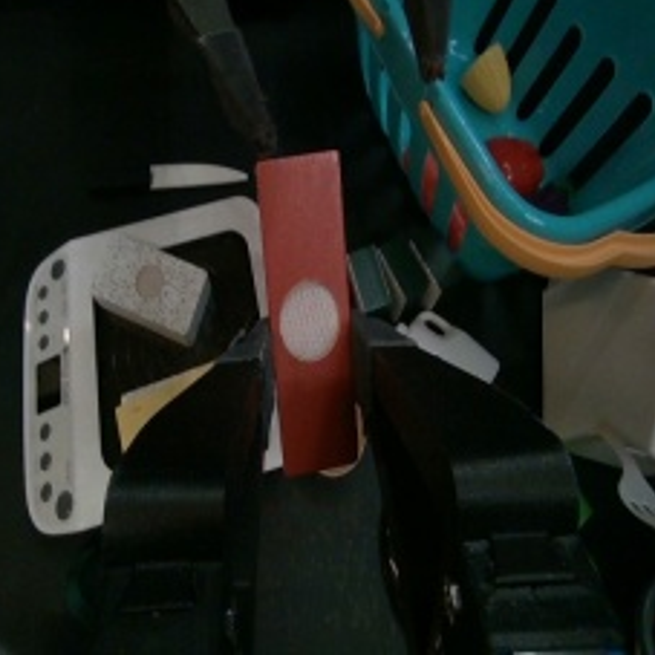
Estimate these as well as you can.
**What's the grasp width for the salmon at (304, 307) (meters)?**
0.023 meters

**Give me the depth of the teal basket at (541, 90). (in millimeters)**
369 millimeters

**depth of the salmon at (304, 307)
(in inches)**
5.2 inches

